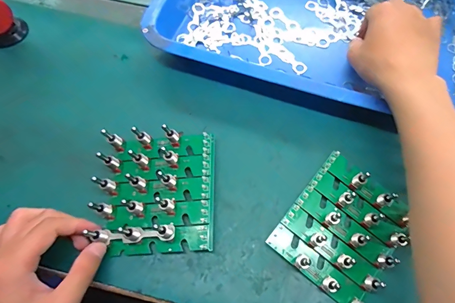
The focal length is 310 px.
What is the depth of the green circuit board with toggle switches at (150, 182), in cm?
31.7
